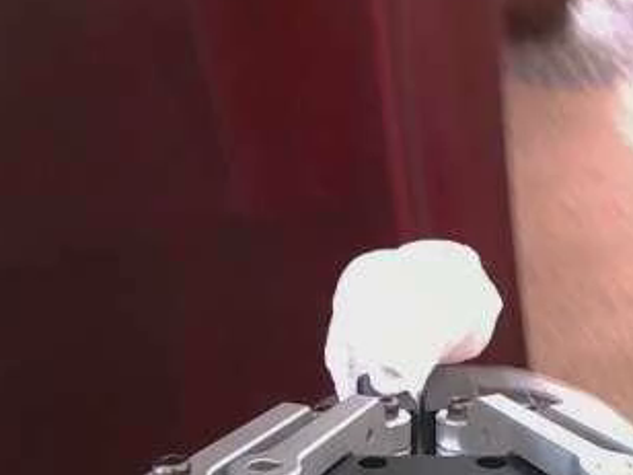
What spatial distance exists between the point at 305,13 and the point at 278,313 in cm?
29.2

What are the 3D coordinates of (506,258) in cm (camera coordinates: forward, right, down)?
(48.4, 11.6, 1.2)

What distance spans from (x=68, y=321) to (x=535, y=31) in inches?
36.40

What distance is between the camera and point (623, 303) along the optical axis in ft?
2.72

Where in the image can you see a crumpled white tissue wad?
(418, 311)

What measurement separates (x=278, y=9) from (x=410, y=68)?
37.9 centimetres

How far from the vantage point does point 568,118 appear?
113.3cm

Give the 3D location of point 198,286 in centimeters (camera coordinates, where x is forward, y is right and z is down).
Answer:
(81.7, -11.6, 4.9)

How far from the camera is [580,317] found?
821 millimetres

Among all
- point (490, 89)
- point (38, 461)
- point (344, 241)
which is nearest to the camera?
point (490, 89)

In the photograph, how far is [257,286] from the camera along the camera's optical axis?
0.81 metres

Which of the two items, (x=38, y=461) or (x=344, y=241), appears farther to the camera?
(x=344, y=241)

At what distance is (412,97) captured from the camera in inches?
16.91

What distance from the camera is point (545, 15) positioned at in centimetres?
136.7

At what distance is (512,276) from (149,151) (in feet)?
1.46

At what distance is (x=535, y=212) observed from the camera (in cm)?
97.3

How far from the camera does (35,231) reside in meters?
0.83

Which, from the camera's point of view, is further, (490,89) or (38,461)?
(38,461)
